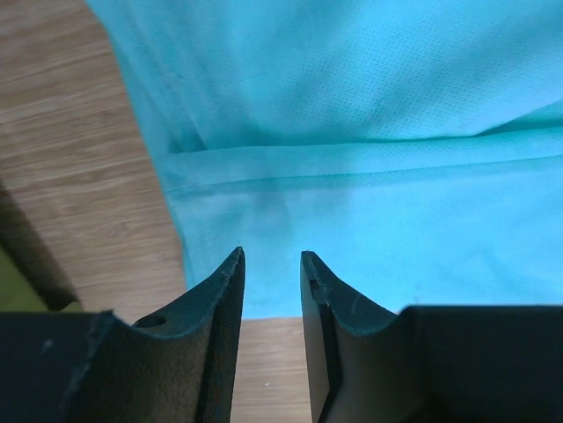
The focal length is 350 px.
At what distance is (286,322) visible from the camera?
0.227m

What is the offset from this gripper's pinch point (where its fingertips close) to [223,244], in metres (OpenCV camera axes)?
(-0.027, -0.002, 0.030)

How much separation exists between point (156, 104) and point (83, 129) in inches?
1.81

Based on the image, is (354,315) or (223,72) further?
(223,72)

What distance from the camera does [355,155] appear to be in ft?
0.499

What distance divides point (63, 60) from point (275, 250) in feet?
0.434

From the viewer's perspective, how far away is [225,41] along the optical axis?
13.8cm

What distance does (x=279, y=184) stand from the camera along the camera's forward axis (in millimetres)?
160

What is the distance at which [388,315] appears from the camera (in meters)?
0.079

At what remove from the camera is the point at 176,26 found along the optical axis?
13.3 centimetres

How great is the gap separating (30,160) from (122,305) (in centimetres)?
10.8

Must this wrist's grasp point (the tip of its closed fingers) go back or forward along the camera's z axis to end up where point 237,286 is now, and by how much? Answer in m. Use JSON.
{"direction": "back", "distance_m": 0.031}

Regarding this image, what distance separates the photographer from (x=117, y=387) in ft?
0.120

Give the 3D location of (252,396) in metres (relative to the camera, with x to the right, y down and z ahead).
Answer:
(-0.024, 0.147, 0.276)

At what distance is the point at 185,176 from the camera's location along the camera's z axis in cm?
15.7

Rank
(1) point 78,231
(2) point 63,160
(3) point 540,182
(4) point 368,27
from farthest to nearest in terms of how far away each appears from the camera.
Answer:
1. (1) point 78,231
2. (2) point 63,160
3. (3) point 540,182
4. (4) point 368,27

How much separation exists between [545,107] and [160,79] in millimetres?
160

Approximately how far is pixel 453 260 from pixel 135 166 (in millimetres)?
173

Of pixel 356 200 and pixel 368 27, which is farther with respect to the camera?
pixel 356 200

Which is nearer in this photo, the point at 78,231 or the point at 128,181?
the point at 128,181

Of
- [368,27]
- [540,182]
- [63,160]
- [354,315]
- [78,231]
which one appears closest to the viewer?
[354,315]

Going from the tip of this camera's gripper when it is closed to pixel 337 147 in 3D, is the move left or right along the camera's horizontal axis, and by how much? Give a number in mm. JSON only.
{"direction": "right", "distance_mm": 27}

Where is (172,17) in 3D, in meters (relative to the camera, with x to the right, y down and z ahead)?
(-0.042, -0.075, 0.131)

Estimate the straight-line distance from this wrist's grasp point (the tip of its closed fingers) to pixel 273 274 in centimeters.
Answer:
4.3

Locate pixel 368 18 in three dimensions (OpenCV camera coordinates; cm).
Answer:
(3.2, -7.2, 12.8)

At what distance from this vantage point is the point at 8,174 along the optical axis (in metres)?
0.187

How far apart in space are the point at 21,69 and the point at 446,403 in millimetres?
202
